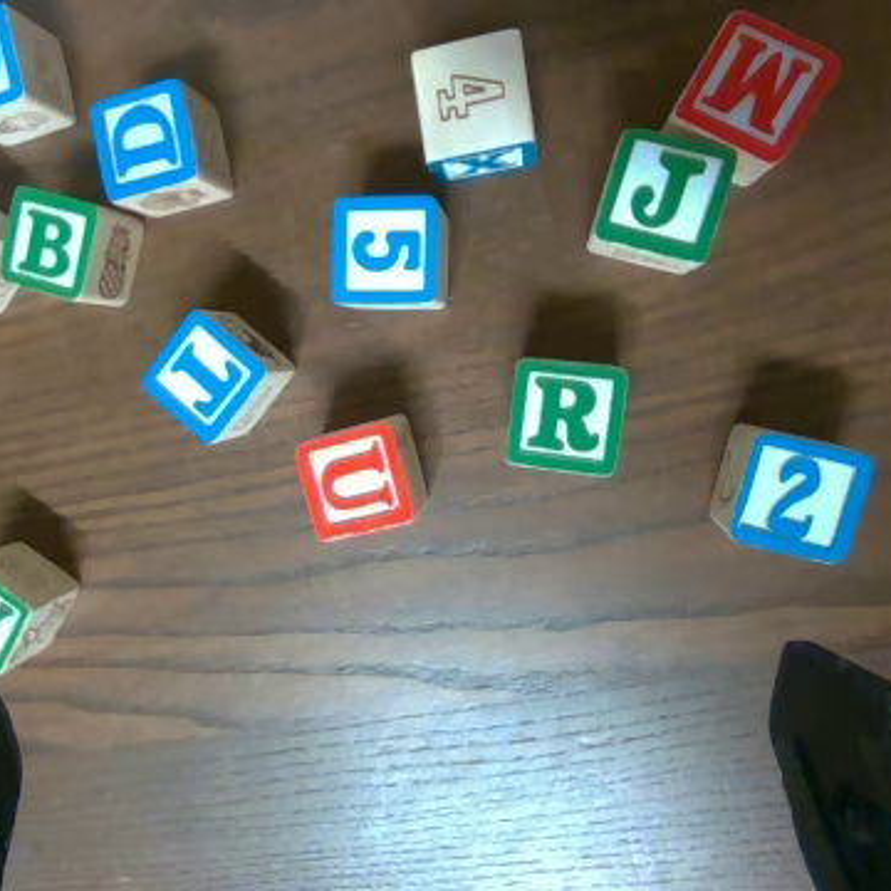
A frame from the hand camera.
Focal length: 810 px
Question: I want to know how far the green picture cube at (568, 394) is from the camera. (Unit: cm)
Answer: Roughly 21.9 cm.

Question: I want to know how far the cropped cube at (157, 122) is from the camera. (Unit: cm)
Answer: Roughly 23.5 cm.

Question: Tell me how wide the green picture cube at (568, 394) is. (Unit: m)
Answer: Around 0.029 m across.

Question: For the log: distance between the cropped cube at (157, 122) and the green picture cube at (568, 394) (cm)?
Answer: Roughly 14.3 cm.

